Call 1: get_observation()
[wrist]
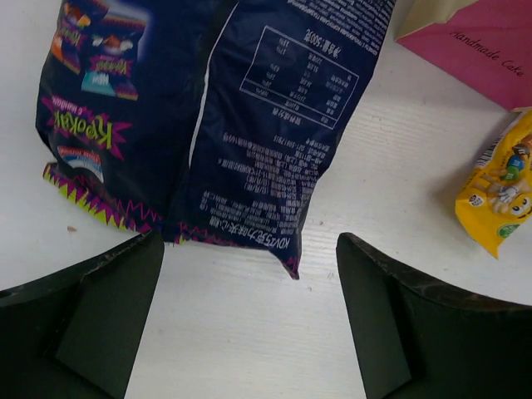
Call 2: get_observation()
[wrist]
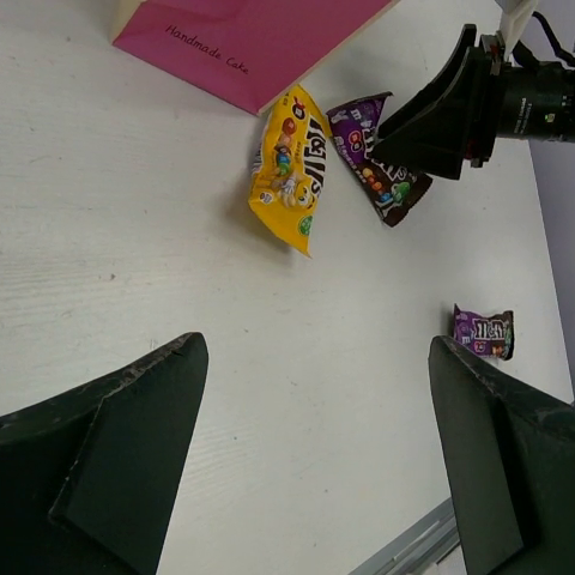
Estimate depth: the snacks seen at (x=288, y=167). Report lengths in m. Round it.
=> 0.33m.
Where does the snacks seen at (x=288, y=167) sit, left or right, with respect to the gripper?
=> Left.
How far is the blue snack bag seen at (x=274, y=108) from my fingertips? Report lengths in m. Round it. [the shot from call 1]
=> 0.08m.
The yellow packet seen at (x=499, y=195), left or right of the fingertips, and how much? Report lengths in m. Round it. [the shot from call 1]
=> Right by 0.17m.
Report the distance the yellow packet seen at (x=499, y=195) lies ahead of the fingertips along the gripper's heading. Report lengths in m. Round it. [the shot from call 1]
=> 0.07m.
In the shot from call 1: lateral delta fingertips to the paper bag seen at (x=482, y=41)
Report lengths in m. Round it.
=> Right by 0.14m.
